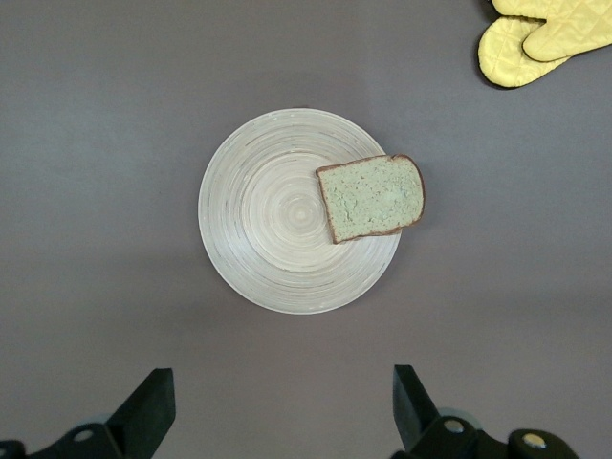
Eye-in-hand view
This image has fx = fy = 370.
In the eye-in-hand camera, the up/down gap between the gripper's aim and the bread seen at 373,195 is 3.3 in up.
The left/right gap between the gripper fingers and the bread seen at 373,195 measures 3.9 in right.
